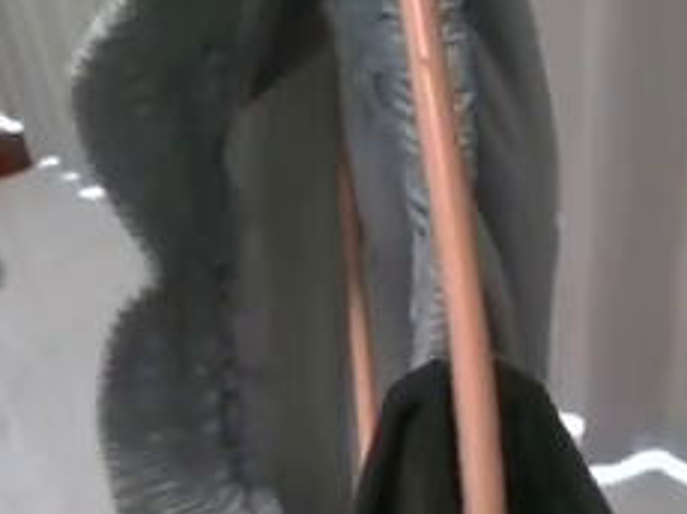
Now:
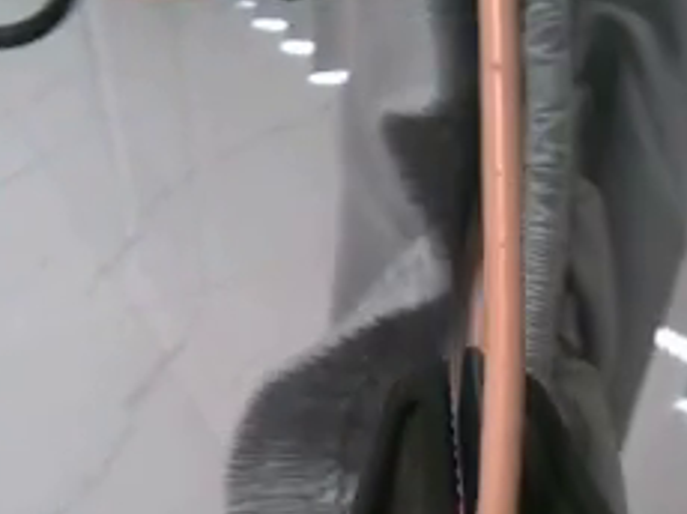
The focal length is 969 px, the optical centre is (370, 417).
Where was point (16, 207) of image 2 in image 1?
out of view
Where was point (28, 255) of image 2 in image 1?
out of view
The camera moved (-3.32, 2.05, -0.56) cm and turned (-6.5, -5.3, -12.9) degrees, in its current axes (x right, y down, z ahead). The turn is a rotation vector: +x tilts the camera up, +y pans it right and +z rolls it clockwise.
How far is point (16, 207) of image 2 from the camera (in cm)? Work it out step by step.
Same point in image 1: out of view, so can't triangulate
Depth by eye ≈ 199.6 cm
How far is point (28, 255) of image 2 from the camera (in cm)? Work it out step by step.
Same point in image 1: out of view, so can't triangulate
Depth by eye ≈ 187.6 cm
